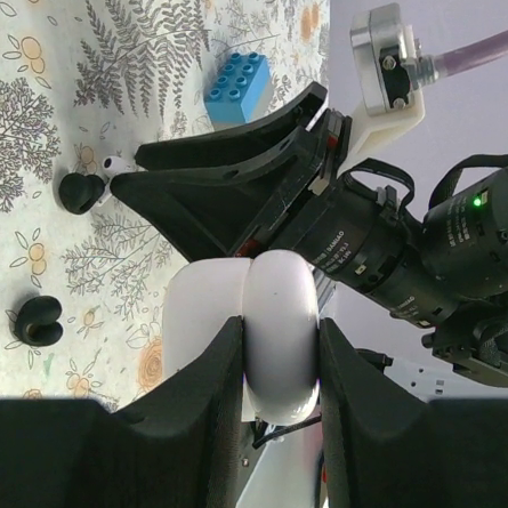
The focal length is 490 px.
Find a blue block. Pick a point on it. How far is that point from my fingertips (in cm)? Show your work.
Where the fingertips would meet: at (285, 322), depth ≈ 14.9 cm
Blue block: at (241, 83), depth ≈ 38.3 cm
Ahead = object depth − fingertip depth = 38.3 − 14.9 = 23.4 cm
Right of the fingertips ≈ -3.8 cm
Down from the fingertips ≈ -15.7 cm
Total distance = √(ahead² + right² + down²) = √(23.4² + (-3.8)² + (-15.7)²) = 28.4 cm
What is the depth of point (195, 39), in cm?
36.0
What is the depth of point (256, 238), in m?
0.27
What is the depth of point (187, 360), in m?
0.15
